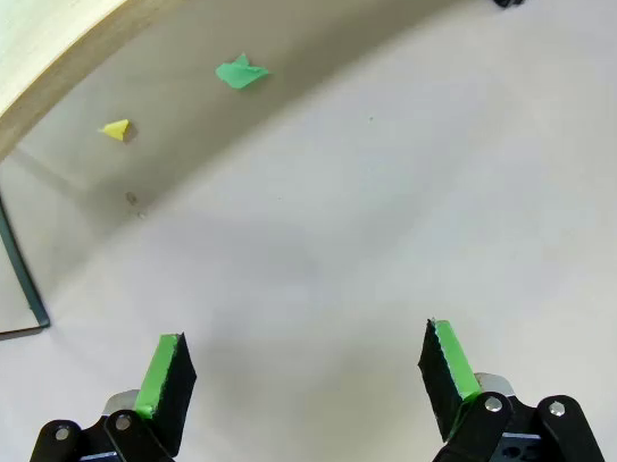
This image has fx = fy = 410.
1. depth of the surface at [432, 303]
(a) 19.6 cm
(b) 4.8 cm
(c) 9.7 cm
(a)
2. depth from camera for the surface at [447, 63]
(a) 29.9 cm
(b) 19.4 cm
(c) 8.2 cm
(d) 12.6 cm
(b)
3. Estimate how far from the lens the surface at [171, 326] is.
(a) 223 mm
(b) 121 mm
(a)
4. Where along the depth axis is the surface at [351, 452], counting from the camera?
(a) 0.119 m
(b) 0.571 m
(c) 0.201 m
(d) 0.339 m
(c)
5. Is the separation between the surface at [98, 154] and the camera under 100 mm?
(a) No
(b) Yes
(a)
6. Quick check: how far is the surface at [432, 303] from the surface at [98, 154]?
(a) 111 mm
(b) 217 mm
(b)
